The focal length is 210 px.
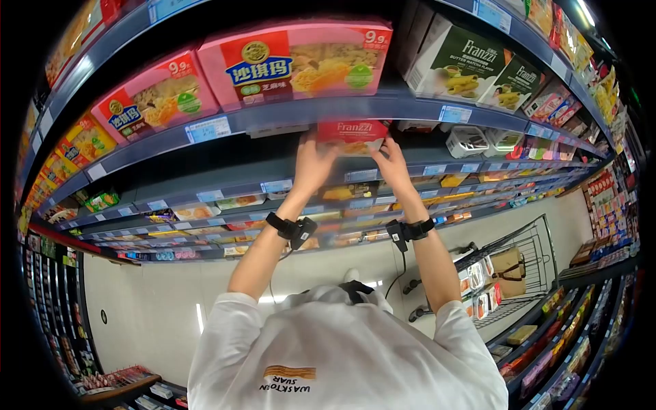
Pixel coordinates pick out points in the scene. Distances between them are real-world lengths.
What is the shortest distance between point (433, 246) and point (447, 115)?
261 mm

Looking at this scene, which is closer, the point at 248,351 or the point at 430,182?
the point at 248,351

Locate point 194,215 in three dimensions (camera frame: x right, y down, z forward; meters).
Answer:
(-0.511, 0.037, 0.645)

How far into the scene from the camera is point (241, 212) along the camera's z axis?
2.334 feet

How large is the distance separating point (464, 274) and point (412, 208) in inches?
35.08

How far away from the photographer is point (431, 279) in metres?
0.37

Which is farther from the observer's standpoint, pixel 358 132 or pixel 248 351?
pixel 358 132

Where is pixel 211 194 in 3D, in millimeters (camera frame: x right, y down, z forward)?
(-330, -30, 498)

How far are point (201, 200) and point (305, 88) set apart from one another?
43.2cm

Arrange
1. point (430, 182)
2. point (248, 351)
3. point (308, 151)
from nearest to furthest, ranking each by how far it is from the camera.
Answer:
point (248, 351)
point (308, 151)
point (430, 182)

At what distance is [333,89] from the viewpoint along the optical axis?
274 mm

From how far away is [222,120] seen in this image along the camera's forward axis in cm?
27.6

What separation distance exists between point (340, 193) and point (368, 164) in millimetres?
189

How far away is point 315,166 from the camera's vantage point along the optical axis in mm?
389

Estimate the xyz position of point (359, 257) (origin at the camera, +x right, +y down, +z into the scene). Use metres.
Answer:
(0.179, 0.362, 1.435)

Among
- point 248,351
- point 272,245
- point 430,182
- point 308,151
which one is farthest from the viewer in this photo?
point 430,182

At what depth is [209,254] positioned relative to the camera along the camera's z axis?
121.8 centimetres

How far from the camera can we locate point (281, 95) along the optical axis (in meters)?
0.27

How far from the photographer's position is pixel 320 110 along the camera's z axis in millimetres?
561

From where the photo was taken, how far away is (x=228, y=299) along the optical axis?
0.31 metres

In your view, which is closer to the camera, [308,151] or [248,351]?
[248,351]

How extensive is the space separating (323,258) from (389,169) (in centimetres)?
109.3

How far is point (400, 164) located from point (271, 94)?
282mm
